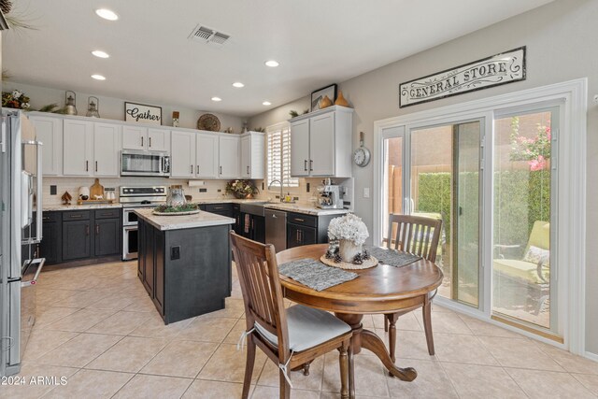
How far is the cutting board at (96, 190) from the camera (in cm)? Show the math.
Edges: (96, 178), (96, 200)
Actual size ≈ 37.8 cm
Size in pixels = 200 − 178 = 22 px
Focal length ≈ 300 px
Depth = focal length × actual size ÷ size in pixels = 300 × 37.8 ÷ 22 = 515.5 cm
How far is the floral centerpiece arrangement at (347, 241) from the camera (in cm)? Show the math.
Edges: (350, 212), (350, 264)
Actual size ≈ 33.0 cm
Size in pixels = 264 − 212 = 52 px
Depth = focal length × actual size ÷ size in pixels = 300 × 33.0 ÷ 52 = 190.4 cm
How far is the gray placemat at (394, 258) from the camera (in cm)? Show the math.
Edges: (367, 247), (420, 259)
Actual size ≈ 38.6 cm
Size in pixels = √((420 − 367)² + (259 − 247)²) = 54 px
Depth = focal length × actual size ÷ size in pixels = 300 × 38.6 ÷ 54 = 214.4 cm
